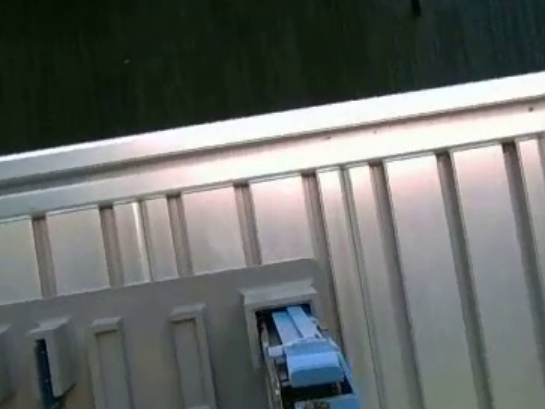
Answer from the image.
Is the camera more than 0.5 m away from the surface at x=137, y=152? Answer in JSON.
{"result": false}
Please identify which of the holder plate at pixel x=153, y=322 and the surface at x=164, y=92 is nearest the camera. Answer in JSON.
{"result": "holder plate at pixel x=153, y=322"}
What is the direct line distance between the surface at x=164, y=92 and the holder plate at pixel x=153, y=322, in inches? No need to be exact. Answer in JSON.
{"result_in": 35}
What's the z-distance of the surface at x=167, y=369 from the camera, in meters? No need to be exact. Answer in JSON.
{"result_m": 0.33}
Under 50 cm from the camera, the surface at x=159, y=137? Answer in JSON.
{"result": true}
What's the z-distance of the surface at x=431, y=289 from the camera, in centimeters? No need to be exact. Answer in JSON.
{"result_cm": 35}
